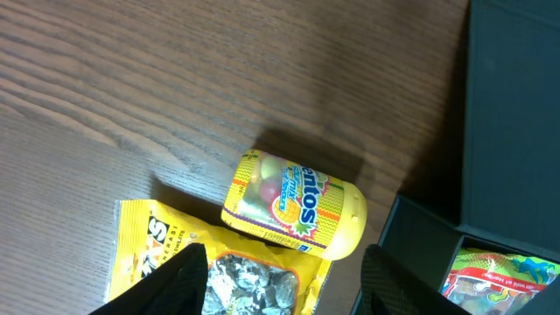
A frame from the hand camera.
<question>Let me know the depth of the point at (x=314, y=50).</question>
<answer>Maybe 22.1 centimetres.</answer>
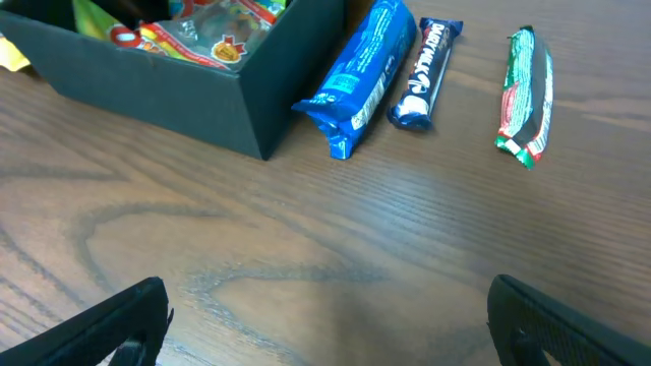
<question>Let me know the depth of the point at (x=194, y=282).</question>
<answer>Maybe 19.7 centimetres.</answer>
